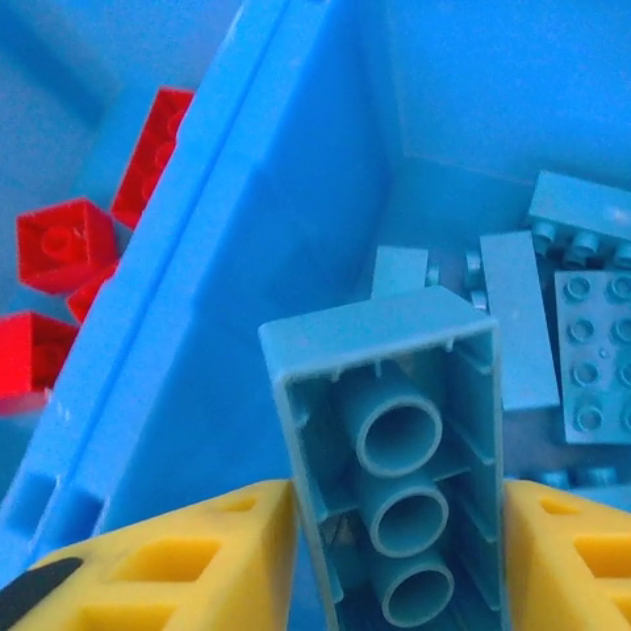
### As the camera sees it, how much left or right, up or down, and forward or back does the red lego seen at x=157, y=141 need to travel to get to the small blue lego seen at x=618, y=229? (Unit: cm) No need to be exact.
right by 18 cm / down by 5 cm / back by 4 cm

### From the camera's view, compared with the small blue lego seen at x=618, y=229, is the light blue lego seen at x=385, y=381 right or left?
left

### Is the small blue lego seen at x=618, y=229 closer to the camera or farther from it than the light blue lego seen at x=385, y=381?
farther

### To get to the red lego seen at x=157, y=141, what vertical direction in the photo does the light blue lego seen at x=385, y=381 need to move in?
up

